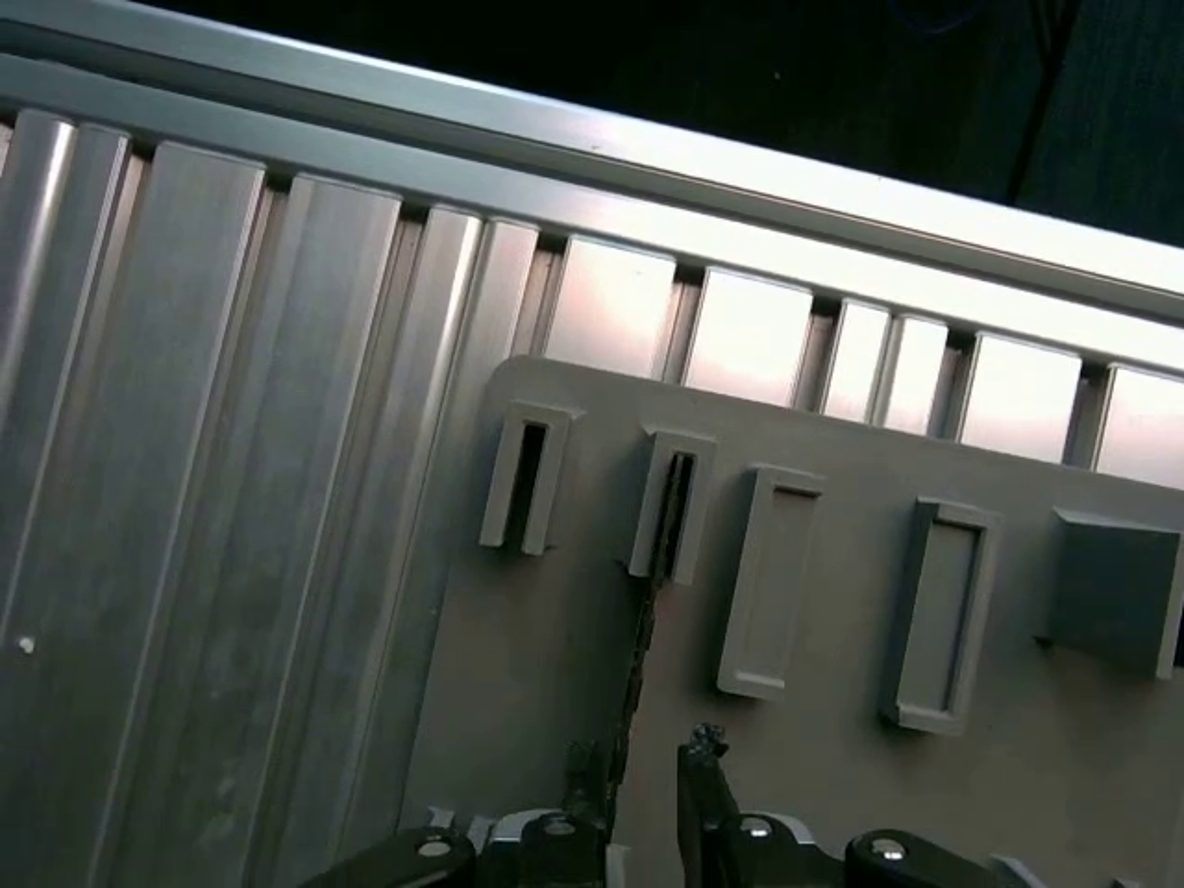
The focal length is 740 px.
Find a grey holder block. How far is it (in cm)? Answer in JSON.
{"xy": [944, 602], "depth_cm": 18.9}
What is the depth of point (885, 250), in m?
0.207
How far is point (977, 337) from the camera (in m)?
0.208
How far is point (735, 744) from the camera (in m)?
0.197
